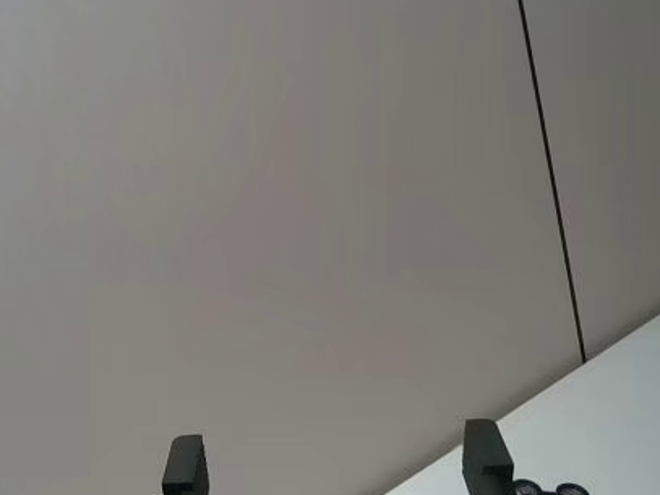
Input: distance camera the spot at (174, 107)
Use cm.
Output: 36.9 cm.
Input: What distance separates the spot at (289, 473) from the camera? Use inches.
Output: 17.5 in.
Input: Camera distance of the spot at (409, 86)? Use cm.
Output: 44.7 cm.
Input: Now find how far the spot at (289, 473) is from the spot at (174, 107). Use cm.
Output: 25.8 cm.
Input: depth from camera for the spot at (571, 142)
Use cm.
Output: 53.4 cm.
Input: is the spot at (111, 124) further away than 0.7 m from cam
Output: No.
